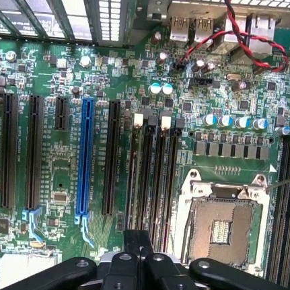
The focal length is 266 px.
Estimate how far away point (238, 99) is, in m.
0.213
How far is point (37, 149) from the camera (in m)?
0.208
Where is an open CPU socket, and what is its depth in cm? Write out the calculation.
Pixel: (222, 225)
Edge pixels: (176, 212), (266, 226)
Size in the image = sqrt((266 - 176)^2 + (226 - 212)^2) = 91 px
Physical size: about 7.7 cm
Distance = focal length * physical size / size in the image = 266 * 7.7 / 91 = 22.5 cm
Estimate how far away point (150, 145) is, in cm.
21.2
